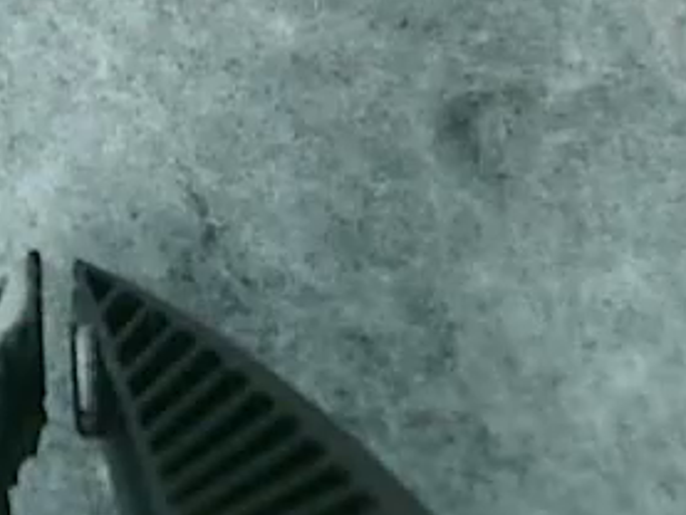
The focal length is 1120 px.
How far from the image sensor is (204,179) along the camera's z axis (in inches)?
6.19

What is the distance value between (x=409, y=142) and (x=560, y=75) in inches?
1.02

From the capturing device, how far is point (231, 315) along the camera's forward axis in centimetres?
15.5

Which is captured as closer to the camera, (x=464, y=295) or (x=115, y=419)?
(x=115, y=419)

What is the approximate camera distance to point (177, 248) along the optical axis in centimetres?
15.5

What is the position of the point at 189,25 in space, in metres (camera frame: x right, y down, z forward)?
(-0.022, -0.034, 0.159)

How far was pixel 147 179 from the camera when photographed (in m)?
0.155

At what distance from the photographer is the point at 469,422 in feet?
0.533

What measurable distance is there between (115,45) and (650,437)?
0.308 feet

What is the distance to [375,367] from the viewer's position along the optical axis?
160 millimetres

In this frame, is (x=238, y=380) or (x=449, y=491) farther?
(x=449, y=491)

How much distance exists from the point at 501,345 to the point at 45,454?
65mm

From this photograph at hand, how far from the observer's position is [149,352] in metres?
0.112

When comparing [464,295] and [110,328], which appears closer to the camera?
[110,328]

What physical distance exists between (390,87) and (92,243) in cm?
4.9

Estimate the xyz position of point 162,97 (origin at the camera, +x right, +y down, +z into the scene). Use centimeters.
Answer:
(-2.6, -2.3, 15.7)

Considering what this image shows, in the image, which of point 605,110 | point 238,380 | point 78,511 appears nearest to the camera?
point 238,380

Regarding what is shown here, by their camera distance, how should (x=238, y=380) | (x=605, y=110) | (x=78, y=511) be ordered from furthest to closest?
(x=605, y=110) → (x=78, y=511) → (x=238, y=380)

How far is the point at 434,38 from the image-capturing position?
168 millimetres

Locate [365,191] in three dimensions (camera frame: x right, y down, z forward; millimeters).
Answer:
(3, -9, 163)

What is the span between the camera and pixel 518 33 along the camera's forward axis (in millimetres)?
172

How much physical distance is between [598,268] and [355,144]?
39mm

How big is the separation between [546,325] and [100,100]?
0.234ft
